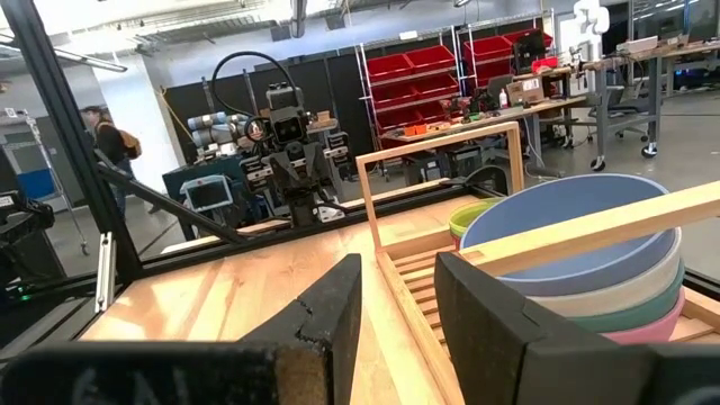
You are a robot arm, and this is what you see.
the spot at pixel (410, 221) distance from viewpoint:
2.4 feet.
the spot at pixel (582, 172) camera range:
10.8 feet.
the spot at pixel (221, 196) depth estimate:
8.4 feet.
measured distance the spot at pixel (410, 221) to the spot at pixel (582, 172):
10.6 feet.
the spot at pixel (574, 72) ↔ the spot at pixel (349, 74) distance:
8.0 feet.
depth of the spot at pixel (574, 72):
10.8 feet.
